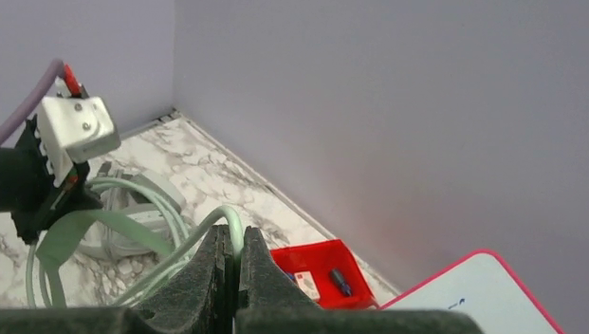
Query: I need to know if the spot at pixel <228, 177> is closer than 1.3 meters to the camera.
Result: Yes.
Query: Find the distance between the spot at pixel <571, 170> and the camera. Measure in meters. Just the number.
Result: 0.526
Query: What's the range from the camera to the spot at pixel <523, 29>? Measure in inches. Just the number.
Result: 19.5
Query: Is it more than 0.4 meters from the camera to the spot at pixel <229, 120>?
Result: Yes.
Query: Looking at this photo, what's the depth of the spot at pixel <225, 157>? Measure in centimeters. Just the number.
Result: 94.9
